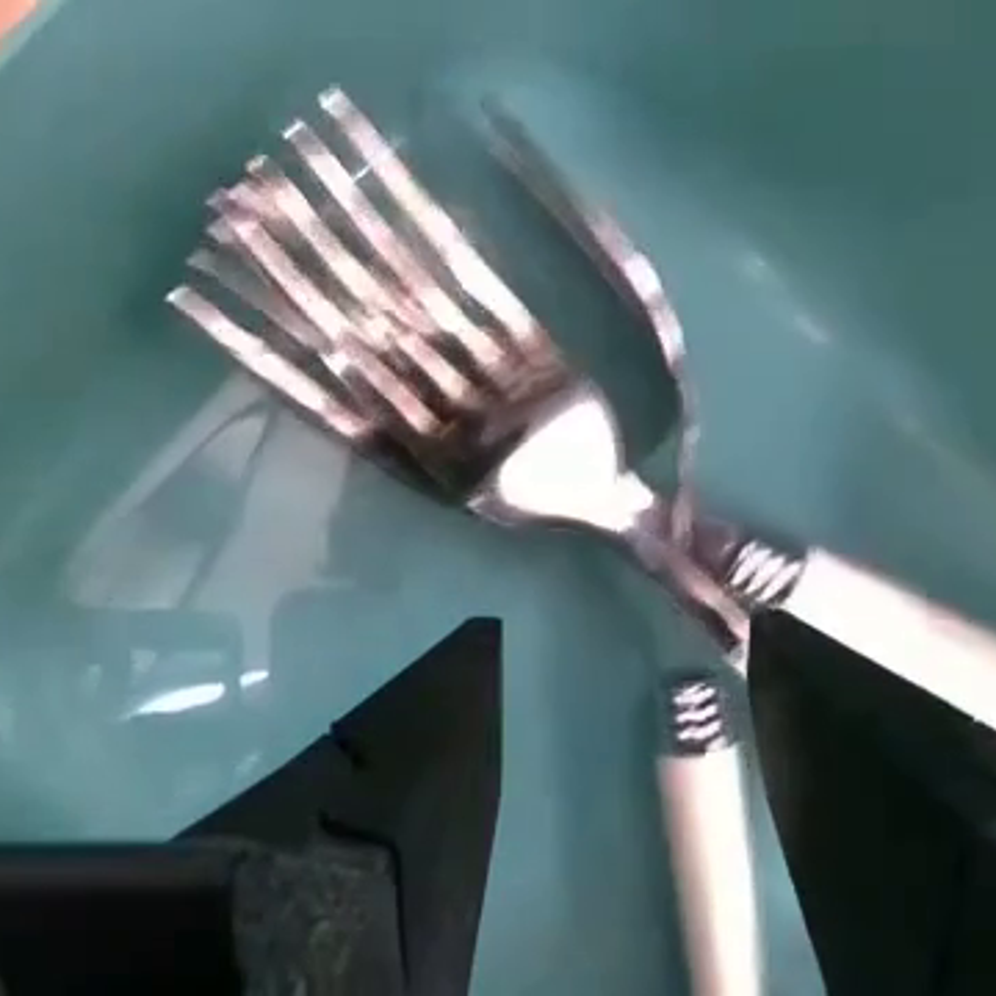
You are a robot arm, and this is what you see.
[request] how much do we shift the wrist sideways to center the fingers on the fork at 408,349
Use centimetres. No need to be exact.
[reply] left by 3
[request] Project the fingertip-to-fork at 408,349 vector onto the approach axis: how long is it (centimetres)? No need to be exact. Just the number.
[reply] 2
